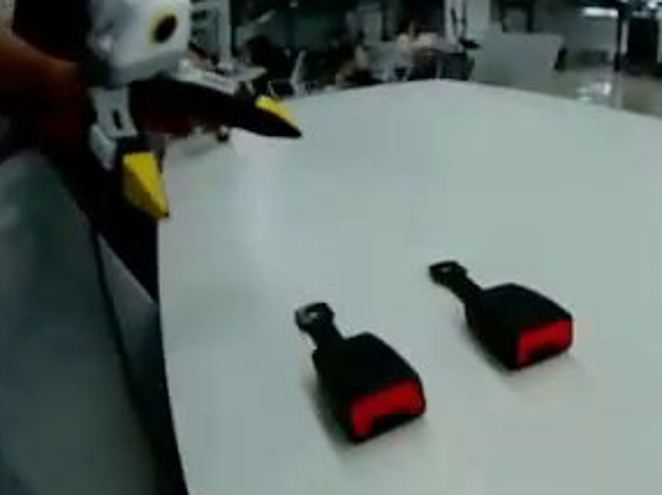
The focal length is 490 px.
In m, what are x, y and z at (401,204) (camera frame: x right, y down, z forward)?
(0.084, -0.052, 0.584)

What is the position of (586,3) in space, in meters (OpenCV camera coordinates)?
(2.865, -3.205, 4.967)

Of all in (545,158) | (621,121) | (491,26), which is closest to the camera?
(545,158)

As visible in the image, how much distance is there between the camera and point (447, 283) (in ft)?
1.27

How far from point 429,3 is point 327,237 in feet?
20.49

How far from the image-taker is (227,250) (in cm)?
53.4

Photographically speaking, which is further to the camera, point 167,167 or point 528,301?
point 167,167

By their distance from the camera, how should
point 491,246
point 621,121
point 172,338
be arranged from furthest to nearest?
point 621,121
point 491,246
point 172,338

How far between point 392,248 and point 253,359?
0.19 meters

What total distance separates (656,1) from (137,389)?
6.31 meters

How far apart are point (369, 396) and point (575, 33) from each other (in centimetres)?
630.0

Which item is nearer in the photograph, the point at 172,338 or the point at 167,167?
the point at 172,338

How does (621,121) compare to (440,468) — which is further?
(621,121)

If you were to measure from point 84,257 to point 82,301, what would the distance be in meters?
0.06

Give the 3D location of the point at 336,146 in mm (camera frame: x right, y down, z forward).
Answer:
(4, -191, 925)

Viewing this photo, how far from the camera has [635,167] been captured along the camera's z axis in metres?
0.65

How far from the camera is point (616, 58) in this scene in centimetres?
469.2

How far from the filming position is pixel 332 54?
5746 millimetres

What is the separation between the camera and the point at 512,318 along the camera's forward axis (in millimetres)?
288

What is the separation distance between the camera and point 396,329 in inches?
13.66

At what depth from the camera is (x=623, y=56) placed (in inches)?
188.89

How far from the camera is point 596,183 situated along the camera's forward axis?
59.3 cm

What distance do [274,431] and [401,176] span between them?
0.48 metres
